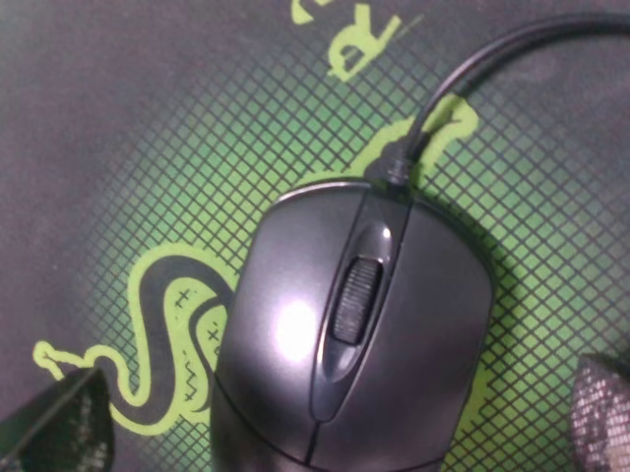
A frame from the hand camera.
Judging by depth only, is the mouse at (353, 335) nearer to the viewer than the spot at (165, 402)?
Yes.
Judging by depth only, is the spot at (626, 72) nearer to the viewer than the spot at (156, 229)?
Yes.
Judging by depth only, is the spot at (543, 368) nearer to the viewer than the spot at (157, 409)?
Yes.
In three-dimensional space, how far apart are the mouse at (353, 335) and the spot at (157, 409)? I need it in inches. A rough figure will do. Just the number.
3
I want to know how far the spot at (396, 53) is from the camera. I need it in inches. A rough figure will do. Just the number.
6
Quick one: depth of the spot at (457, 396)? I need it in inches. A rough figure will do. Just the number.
5
